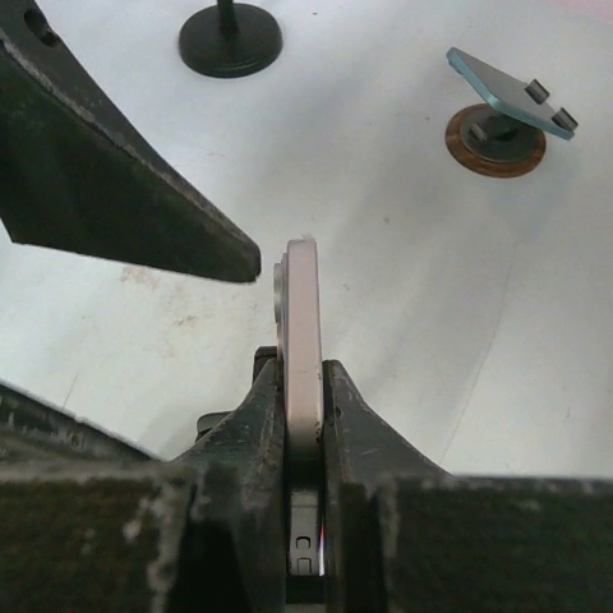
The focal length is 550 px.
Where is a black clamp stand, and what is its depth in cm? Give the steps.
Pixel: (229, 37)
Endpoints: (179, 38), (281, 38)
Span in pixels = 281 - 179 = 102 px
Actual span ≈ 11.0 cm
Distance from the camera = focal length × actual span / span in pixels = 550 × 11.0 / 102 = 59.3 cm
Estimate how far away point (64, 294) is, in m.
0.448
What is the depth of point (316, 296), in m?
0.126
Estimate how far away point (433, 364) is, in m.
0.412
